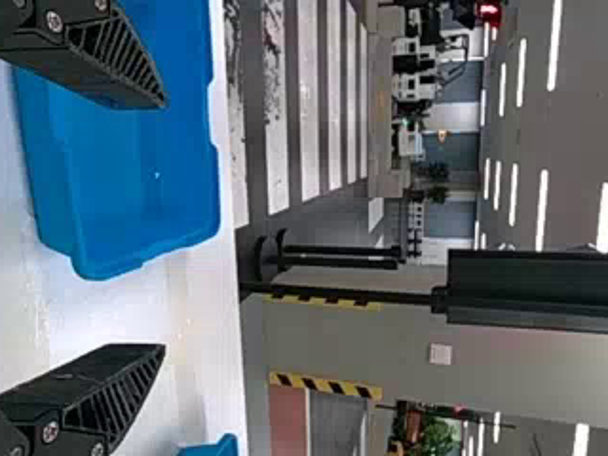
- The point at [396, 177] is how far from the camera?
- The z-distance from the camera to the point at [396, 177] is 23.6 ft.
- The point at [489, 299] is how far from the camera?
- The z-distance from the camera to the point at [489, 299] is 5.4 ft.
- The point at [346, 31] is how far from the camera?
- The z-distance from the camera to the point at [346, 31] is 16.1 ft.
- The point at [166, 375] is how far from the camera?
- The z-distance from the camera to the point at [166, 375] is 1.9 ft.
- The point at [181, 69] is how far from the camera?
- The z-distance from the camera to the point at [181, 69] is 1.7 ft.
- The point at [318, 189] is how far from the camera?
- The z-distance from the camera to the point at [318, 189] is 13.1 ft.
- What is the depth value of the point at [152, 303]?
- The point at [152, 303] is at a depth of 1.8 ft.
